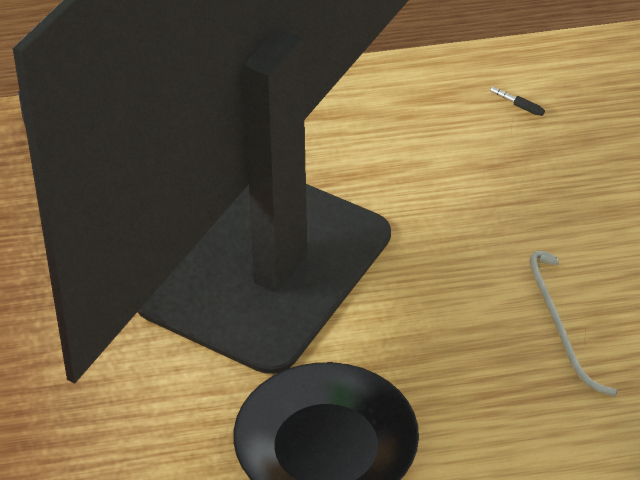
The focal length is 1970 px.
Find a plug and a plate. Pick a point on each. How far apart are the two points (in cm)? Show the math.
Plug: pixel (520, 102), depth ≈ 199.6 cm
Plate: pixel (326, 426), depth ≈ 172.3 cm
Gap across the image ≈ 36.1 cm
Depth gap = 199.6 - 172.3 = 27.3 cm
Distance = sqrt(gap across the image^2 + depth gap^2) = sqrt(36.1^2 + 27.3^2) = 45.3 cm
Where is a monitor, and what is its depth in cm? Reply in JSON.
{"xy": [176, 157], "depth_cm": 159.4}
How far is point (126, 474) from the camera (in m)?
1.694
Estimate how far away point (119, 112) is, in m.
1.480
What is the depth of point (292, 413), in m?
1.733
